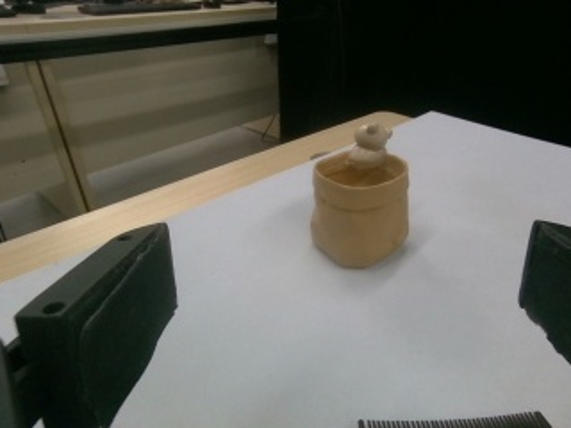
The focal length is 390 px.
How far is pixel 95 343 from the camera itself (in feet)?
0.211

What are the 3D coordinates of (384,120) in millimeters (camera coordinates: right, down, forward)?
(179, -169, 689)

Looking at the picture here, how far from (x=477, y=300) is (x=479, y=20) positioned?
0.875 meters

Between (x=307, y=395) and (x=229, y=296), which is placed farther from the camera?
(x=229, y=296)

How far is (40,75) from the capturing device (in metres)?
1.197

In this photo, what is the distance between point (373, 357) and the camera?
0.811 ft

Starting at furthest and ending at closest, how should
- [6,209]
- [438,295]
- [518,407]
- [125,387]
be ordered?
[6,209], [438,295], [518,407], [125,387]

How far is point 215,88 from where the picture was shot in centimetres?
162.3

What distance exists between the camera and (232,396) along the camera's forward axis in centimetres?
22.7

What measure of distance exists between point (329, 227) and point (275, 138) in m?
2.035

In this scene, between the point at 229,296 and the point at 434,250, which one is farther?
the point at 434,250

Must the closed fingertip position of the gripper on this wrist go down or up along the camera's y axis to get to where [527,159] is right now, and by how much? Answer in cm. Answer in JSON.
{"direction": "up", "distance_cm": 8.0}

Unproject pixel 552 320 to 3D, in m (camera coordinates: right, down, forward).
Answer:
(0.057, 0.023, 0.079)

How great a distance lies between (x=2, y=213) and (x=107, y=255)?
1829mm

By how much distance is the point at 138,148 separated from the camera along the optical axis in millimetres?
1513

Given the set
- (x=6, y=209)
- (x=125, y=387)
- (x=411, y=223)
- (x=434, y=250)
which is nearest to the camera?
(x=125, y=387)

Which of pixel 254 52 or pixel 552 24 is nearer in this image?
pixel 552 24

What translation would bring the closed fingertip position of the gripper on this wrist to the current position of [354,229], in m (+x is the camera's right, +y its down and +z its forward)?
(0.037, 0.004, 0.183)

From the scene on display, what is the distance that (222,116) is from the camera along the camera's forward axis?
5.597ft

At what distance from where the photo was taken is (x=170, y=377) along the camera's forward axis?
239 mm

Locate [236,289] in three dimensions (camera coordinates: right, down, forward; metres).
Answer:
(-0.037, 0.058, 0.302)

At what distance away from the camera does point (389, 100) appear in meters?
1.227

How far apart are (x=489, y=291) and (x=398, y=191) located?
0.351 ft

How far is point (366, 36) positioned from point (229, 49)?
2.005 feet

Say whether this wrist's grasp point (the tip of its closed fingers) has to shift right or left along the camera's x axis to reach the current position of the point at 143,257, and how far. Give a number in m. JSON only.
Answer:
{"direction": "left", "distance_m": 0.045}

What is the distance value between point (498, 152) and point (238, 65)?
4.437 feet

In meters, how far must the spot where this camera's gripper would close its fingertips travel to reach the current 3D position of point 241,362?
0.166
